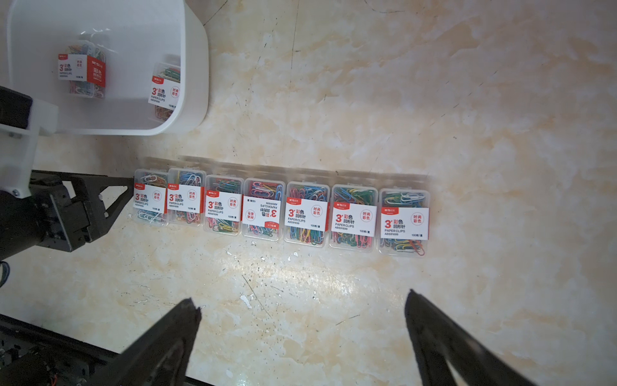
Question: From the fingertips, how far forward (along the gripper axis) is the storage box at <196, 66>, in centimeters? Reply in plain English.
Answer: Depth-wise, along the approach, the storage box at <196, 66> lies in front of the fingers by 21.7 cm.

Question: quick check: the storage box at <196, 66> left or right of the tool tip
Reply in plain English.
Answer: The storage box at <196, 66> is positioned to the gripper's left.

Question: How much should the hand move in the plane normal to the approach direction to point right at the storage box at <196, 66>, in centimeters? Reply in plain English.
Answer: To center the storage box at <196, 66> on the tool axis, the gripper moves 12.3 cm to the left and 9.2 cm up.

